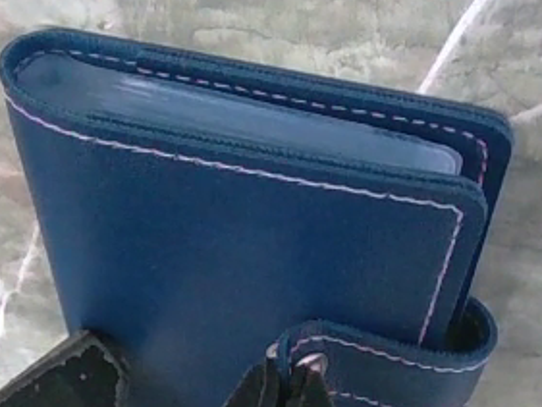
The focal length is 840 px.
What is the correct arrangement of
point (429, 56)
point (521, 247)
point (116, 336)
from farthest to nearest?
point (116, 336) > point (521, 247) > point (429, 56)

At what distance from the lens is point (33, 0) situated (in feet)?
0.433

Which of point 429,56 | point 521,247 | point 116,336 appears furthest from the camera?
point 116,336

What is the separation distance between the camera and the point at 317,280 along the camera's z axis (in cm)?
13.7

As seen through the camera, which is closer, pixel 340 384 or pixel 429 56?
pixel 429 56

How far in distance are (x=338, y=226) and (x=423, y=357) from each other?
0.032m

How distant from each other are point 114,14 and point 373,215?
49mm

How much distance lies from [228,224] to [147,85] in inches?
0.95

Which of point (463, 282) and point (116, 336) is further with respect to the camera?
point (116, 336)

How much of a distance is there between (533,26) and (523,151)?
0.022 metres

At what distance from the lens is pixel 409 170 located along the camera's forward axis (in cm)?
12.1

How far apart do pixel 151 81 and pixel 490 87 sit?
0.050m

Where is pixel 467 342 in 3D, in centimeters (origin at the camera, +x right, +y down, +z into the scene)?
(3.5, 2.5, 14.7)

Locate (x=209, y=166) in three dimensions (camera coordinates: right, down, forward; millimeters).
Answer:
(-9, -5, 123)

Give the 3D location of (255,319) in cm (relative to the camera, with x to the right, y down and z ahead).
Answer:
(-0.3, 2.1, 14.8)

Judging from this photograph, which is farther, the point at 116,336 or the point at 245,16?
the point at 116,336

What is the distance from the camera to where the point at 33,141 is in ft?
0.423

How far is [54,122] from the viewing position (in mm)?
124

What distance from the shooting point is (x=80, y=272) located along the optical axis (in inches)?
5.98

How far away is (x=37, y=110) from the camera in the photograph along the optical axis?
0.124 m

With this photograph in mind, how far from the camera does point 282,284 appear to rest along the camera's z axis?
0.457ft

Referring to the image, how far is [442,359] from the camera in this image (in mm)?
142
